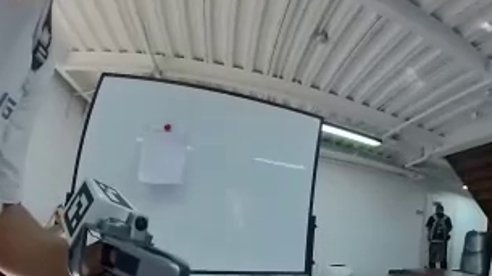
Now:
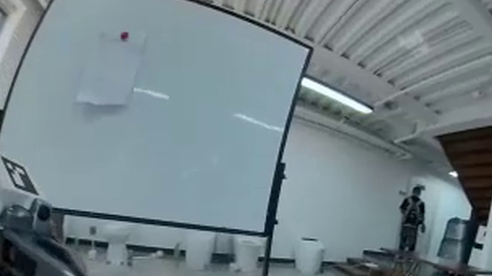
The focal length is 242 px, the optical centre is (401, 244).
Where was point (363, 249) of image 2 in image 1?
[389, 269]
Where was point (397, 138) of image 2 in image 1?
[408, 162]
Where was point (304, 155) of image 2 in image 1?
[325, 189]
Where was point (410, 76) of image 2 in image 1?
[411, 108]
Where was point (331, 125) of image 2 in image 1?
[345, 158]
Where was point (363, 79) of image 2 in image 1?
[369, 116]
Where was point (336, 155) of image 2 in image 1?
[353, 186]
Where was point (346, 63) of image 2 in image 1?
[351, 104]
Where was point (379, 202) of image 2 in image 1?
[399, 223]
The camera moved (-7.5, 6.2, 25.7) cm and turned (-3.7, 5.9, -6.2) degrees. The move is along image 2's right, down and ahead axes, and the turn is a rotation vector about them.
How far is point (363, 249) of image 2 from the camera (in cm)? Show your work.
Same point in image 1: (389, 269)
Lens distortion: small
Corrected for the turn = (389, 269) rotated by (3.7, -5.9, 6.2) degrees = (362, 251)
Parallax in y = 251 - 249 = 2 px, too small to triangulate
Depth by eye: about 522.4 cm
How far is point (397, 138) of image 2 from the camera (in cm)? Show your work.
Same point in image 1: (408, 162)
Lens distortion: too large to triangulate
Depth by eye: about 439.6 cm
